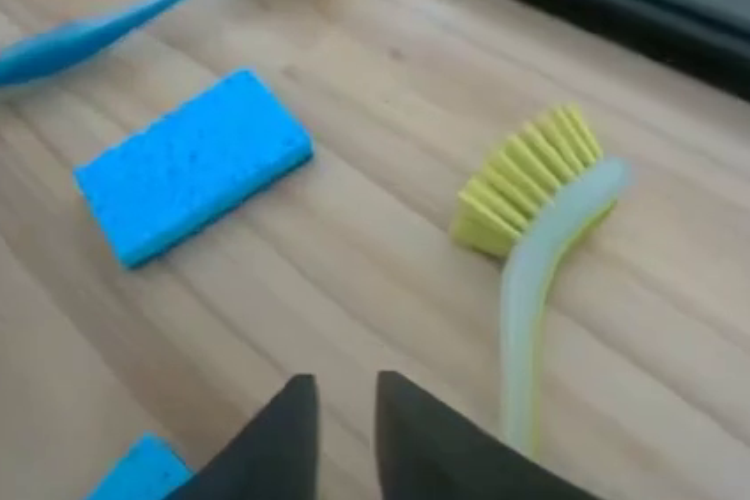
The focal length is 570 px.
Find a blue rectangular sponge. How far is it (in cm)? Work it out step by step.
Location: (211, 154)
Edge pixels: (99, 223), (284, 109)
Size in the image = sqrt((284 - 99)^2 + (223 - 109)^2) = 217 px
Actual size: about 10.3 cm
Distance from the camera = focal length * actual size / size in the image = 570 * 10.3 / 217 = 27.1 cm
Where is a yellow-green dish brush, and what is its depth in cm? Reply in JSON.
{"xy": [540, 195], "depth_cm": 21.5}
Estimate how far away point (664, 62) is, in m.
0.26
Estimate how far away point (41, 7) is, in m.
0.37
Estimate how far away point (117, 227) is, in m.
0.26
